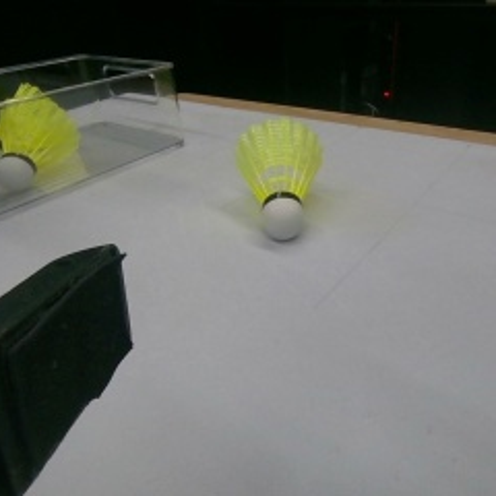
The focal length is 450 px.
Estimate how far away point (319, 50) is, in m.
1.525
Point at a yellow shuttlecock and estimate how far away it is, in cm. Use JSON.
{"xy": [32, 141], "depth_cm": 32.9}
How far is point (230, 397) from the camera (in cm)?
18.4
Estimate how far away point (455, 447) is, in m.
0.162
